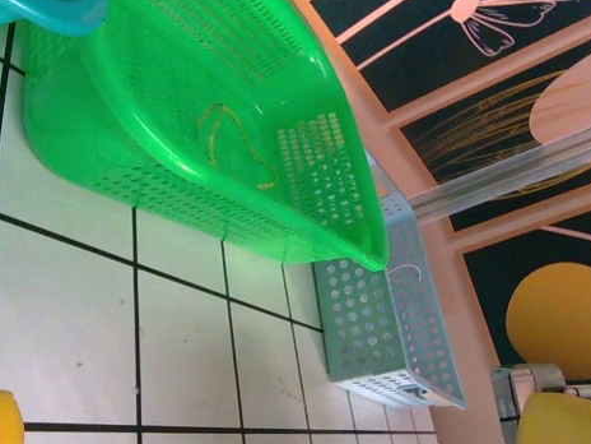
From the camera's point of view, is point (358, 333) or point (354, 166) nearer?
point (358, 333)

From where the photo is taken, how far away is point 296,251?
441 millimetres

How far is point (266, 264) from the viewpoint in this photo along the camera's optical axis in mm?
475

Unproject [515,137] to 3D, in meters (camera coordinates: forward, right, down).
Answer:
(0.819, 0.345, -0.133)

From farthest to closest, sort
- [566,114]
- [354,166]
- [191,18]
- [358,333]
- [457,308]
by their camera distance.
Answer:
[457,308]
[566,114]
[354,166]
[358,333]
[191,18]

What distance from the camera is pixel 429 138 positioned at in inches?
30.82

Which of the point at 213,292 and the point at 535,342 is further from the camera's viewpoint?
the point at 535,342

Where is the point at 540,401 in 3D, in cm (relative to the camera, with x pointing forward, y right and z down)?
(9.1, 4.3, 3.2)

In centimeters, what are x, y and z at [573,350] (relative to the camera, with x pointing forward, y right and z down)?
(76.5, 41.1, 19.0)

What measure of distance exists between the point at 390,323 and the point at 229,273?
0.561ft

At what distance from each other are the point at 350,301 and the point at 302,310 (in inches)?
2.07

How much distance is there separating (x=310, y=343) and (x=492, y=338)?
450 mm

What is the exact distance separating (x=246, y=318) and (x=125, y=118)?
23.7cm

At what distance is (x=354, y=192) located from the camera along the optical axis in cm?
52.7

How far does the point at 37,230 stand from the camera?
260 mm

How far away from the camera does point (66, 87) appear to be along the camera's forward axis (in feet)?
0.81

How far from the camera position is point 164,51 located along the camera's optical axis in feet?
1.44

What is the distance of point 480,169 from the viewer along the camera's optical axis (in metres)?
0.89

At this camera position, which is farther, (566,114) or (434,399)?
(566,114)

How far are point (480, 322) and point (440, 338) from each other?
21.9cm

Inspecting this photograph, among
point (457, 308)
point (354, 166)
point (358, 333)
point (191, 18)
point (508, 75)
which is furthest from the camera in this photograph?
point (457, 308)

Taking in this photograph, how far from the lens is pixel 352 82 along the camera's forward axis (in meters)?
0.65

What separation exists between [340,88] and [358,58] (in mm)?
65
